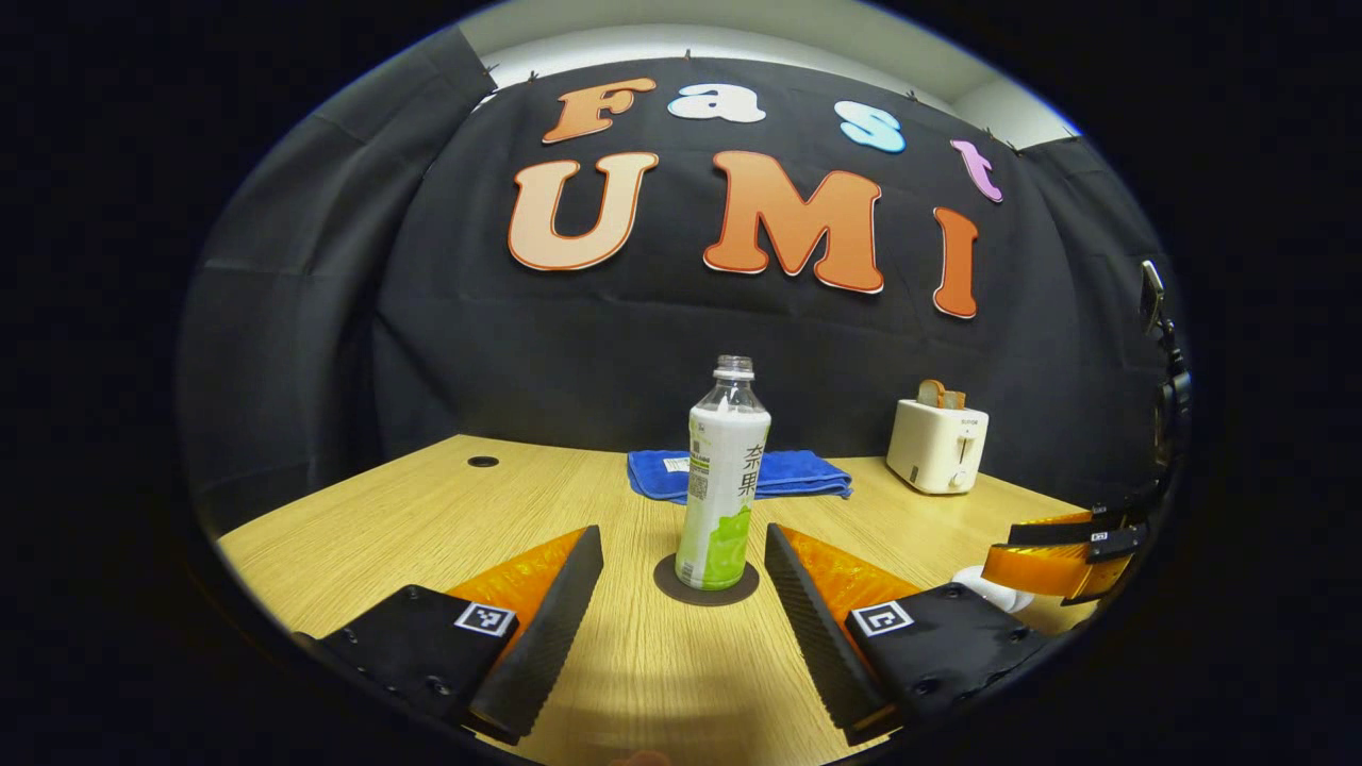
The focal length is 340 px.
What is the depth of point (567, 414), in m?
0.628
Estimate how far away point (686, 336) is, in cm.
61.2
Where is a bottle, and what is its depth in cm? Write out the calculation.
Pixel: (725, 479)
Opposite edges: (688, 470), (757, 477)
Span in pixels = sqrt((757 - 688)^2 + (477 - 470)^2) = 69 px
Real span: about 4.9 cm
Depth = focal length * real span / span in pixels = 340 * 4.9 / 69 = 24.1 cm
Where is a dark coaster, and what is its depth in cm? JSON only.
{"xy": [709, 596], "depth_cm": 22.5}
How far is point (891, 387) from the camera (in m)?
0.640
